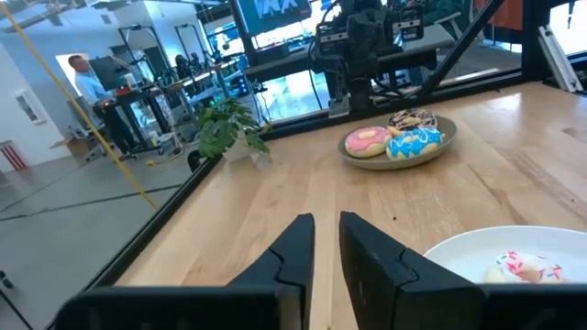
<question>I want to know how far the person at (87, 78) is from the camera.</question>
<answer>3.61 meters.</answer>
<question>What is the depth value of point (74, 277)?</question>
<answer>1.88 meters.</answer>
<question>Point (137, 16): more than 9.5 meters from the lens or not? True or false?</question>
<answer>False.</answer>
